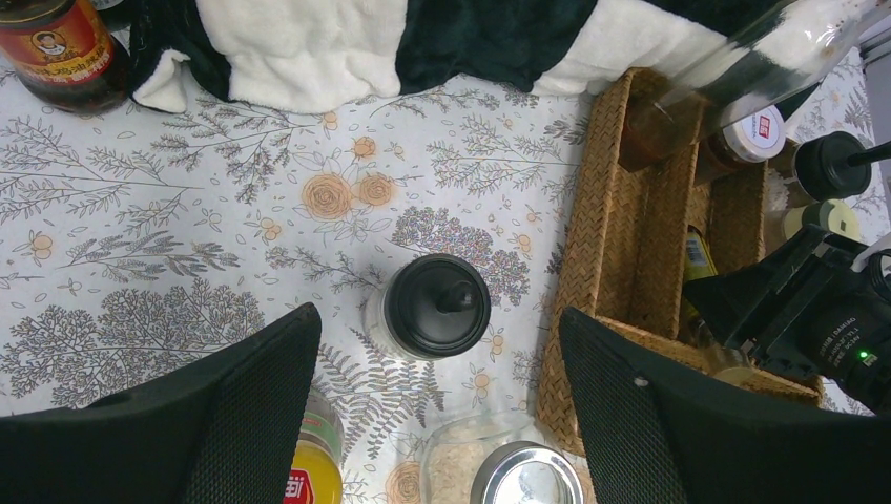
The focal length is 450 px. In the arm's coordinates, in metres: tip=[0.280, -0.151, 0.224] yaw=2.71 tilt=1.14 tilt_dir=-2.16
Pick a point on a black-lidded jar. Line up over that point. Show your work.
Black-lidded jar: at (425, 315)
Going straight down, the gripper lands at: (355, 343)
Error right in the image: about 0.024 m
Error up in the image: about 0.011 m
Image right, in the arm's axes = (cos(yaw), sin(yaw)) = (cos(2.71), sin(2.71)) = (-0.908, 0.418)
Image up, in the arm's axes = (-sin(yaw), cos(yaw)) = (-0.418, -0.908)
Move = error right * image right + error up * image up = 0.024 * (-0.908, 0.418) + 0.011 * (-0.418, -0.908) = (-0.026, 0.000) m
New position = tip + move = (0.280, -0.151) + (-0.026, 0.000) = (0.254, -0.151) m
Length of the move = sqrt((-0.026)^2 + 0.000^2) = 0.026 m
Lined up to begin with (within 0.02 m)? 0.026 >= 0.02, so no
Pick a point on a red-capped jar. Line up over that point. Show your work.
Red-capped jar: at (69, 60)
Going straight down, the gripper lands at: (355, 343)
Error right in the image: about -0.189 m
Error up in the image: about 0.163 m
Image right, in the arm's axes = (cos(yaw), sin(yaw)) = (cos(2.71), sin(2.71)) = (-0.908, 0.418)
Image up, in the arm's axes = (-sin(yaw), cos(yaw)) = (-0.418, -0.908)
Move = error right * image right + error up * image up = -0.189 * (-0.908, 0.418) + 0.163 * (-0.418, -0.908) = (0.103, -0.227) m
New position = tip + move = (0.280, -0.151) + (0.103, -0.227) = (0.383, -0.378) m
Length of the move = sqrt(0.103^2 + (-0.227)^2) = 0.249 m
Lined up to begin with (within 0.02 m)? 0.249 >= 0.02, so no
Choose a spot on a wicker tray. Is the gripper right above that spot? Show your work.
Wicker tray: at (636, 209)
Going straight down, the gripper lands at: (355, 343)
Error right in the image: about 0.278 m
Error up in the image: about 0.139 m
Image right, in the arm's axes = (cos(yaw), sin(yaw)) = (cos(2.71), sin(2.71)) = (-0.908, 0.418)
Image up, in the arm's axes = (-sin(yaw), cos(yaw)) = (-0.418, -0.908)
Move = error right * image right + error up * image up = 0.278 * (-0.908, 0.418) + 0.139 * (-0.418, -0.908) = (-0.311, -0.010) m
New position = tip + move = (0.280, -0.151) + (-0.311, -0.010) = (-0.031, -0.161) m
Length of the move = sqrt((-0.311)^2 + (-0.010)^2) = 0.311 m
Lined up (within 0.02 m)? 0.311 >= 0.02, so no
